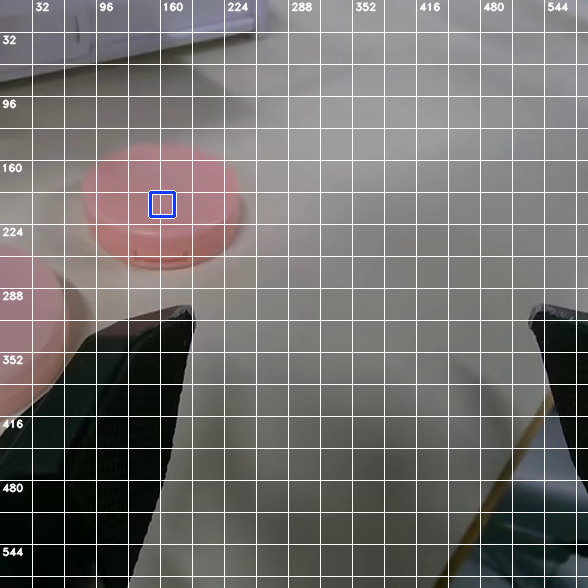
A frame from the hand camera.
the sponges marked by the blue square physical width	5.3 cm
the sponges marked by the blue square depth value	17.6 cm
